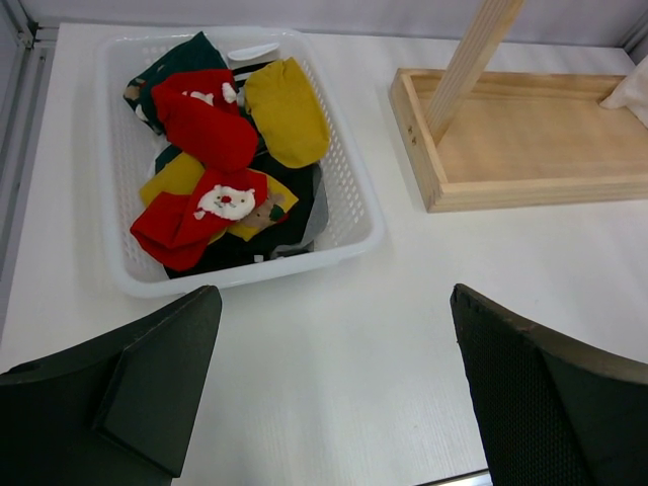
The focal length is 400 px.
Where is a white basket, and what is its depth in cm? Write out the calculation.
Position in the image: (127, 146)
Edge pixels: (98, 170), (350, 136)
Size in the image = sqrt((350 - 98)^2 + (170 - 136)^2) = 254 px
True size: about 26.6 cm
Depth = focal length * true size / size in the image = 400 * 26.6 / 254 = 41.9 cm
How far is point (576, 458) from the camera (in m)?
0.072
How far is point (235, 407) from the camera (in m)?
0.398
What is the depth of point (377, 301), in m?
0.479
